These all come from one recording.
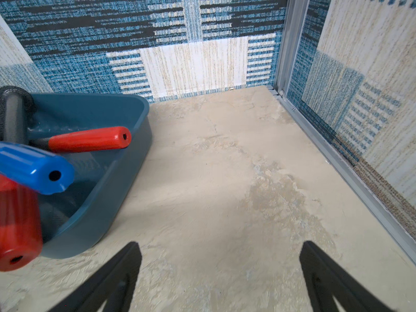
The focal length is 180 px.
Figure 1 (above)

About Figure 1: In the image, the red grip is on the left.
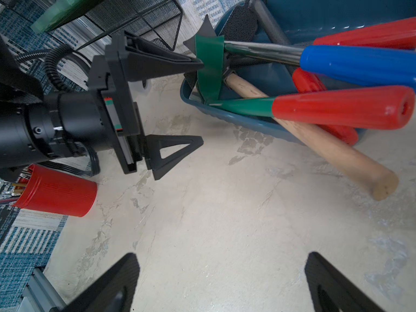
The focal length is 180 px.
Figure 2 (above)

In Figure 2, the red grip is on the right.
